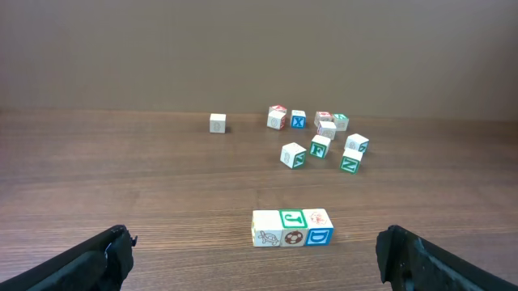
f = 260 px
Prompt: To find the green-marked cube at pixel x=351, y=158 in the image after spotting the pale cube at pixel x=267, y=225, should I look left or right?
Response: right

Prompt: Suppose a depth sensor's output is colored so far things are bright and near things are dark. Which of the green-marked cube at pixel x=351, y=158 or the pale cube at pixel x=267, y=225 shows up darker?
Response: the pale cube

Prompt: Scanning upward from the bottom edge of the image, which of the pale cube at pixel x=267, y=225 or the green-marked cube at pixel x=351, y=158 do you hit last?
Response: the green-marked cube

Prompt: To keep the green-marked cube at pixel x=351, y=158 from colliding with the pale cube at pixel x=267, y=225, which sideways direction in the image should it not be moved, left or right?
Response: left

